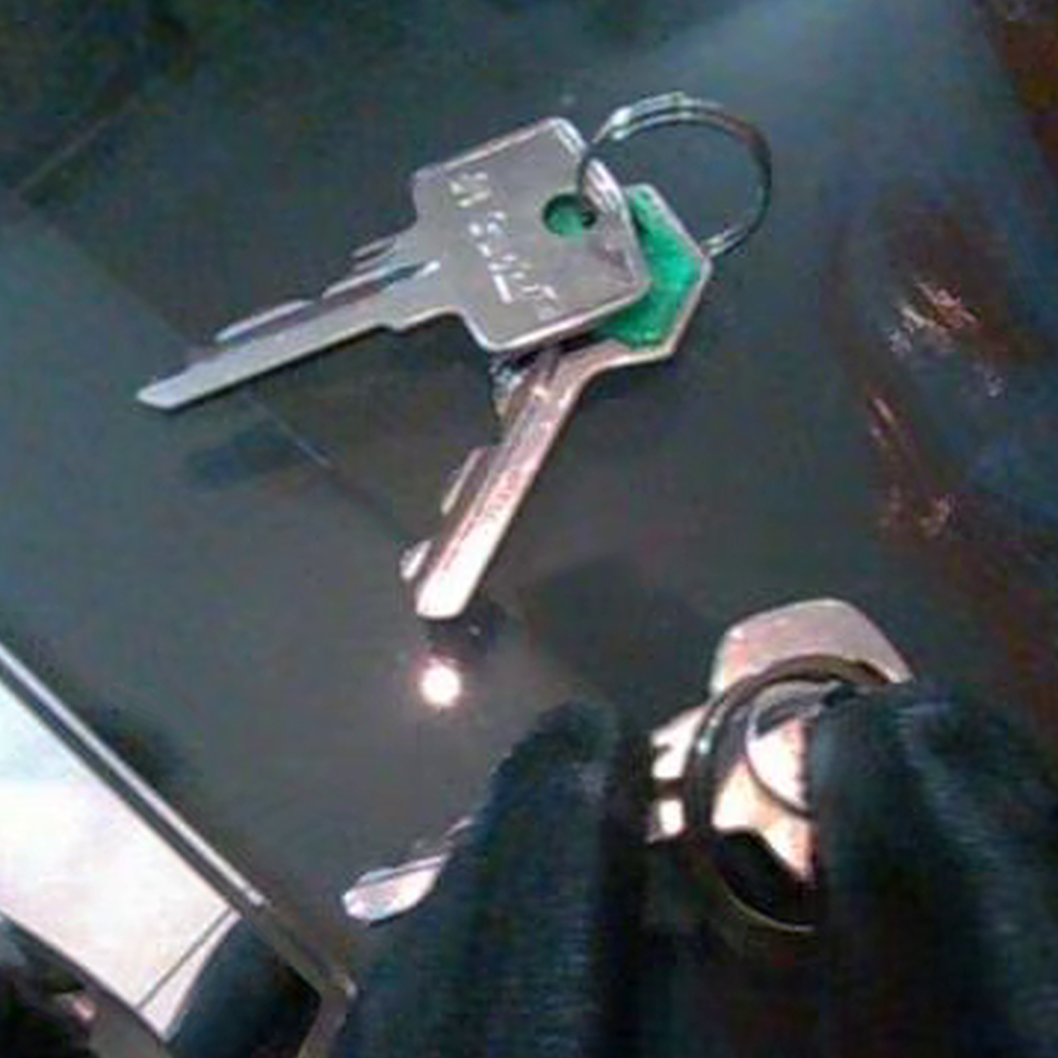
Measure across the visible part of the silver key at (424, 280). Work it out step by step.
Physical size ≈ 5.1 cm
Edge pixels: (139, 395), (622, 202)
Apparent size = √((622 - 139)² + (395 - 202)²) = 520 px
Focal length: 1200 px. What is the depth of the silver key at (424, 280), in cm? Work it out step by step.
Distance from the camera = focal length × physical size / apparent size = 1200 × 5.1 / 520 = 11.8 cm
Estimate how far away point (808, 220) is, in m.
0.131
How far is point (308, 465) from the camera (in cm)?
12.1
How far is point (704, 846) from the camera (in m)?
0.108
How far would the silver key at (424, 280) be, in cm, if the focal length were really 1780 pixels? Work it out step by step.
Distance from the camera = focal length × physical size / apparent size = 1780 × 5.1 / 520 = 17.5 cm
